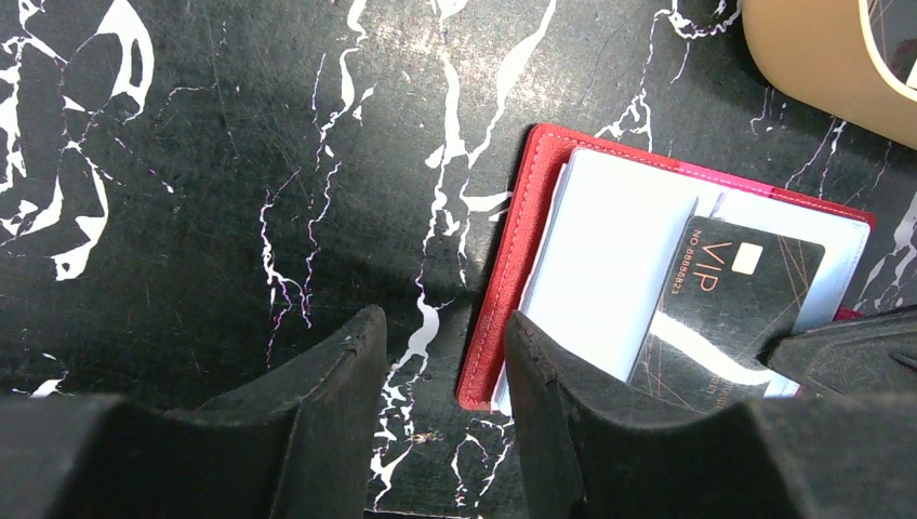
**Tell me which way, left or right, the TCP should go for the red card holder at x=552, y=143.**
Right.

**Is the gripper to the left of the black card at x=743, y=269 in the image?**
Yes.

**How far forward, along the gripper's axis, is the black card at x=743, y=269 from the tips of the jaws in m?**
0.026 m.

**Report the depth value at the red card holder. [m]**
0.149 m.

